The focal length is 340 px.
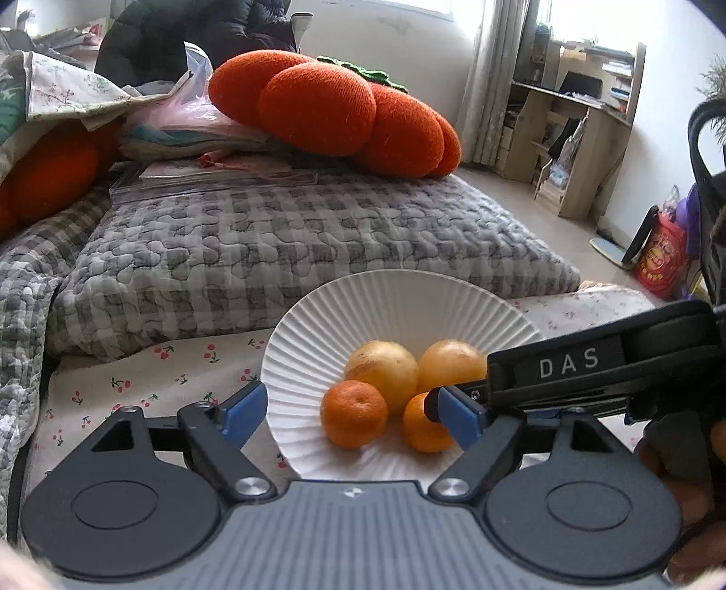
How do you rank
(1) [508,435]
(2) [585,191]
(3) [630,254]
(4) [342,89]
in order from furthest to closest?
1. (2) [585,191]
2. (3) [630,254]
3. (4) [342,89]
4. (1) [508,435]

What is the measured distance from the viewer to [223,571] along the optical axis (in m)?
0.04

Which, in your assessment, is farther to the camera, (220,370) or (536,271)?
(536,271)

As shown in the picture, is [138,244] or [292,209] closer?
[138,244]

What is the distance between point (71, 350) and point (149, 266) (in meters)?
0.11

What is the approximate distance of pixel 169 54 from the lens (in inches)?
25.17

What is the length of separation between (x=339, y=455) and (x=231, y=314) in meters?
0.14

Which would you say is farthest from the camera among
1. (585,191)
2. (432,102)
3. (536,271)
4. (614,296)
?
(432,102)

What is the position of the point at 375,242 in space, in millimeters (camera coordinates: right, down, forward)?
(20, -60, 295)

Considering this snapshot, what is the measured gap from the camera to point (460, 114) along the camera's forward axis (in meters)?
1.90

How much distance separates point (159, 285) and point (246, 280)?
0.07 metres

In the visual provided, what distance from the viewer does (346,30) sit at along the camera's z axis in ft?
5.04

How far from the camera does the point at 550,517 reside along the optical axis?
1.72 inches

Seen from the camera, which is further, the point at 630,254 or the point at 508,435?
the point at 630,254

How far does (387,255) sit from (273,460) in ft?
0.63

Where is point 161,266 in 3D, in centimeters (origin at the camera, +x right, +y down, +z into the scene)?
(-15.0, -3.5, 23.4)

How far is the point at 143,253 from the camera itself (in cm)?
23.5

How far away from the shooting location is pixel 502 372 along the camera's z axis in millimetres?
104

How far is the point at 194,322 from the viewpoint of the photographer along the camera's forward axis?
0.25 meters

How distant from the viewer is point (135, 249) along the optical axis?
0.776 ft

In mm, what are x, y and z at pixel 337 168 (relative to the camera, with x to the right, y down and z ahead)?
(-19, -180, 403)

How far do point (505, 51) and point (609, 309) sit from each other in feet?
6.98

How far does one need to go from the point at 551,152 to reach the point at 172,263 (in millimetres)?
2034
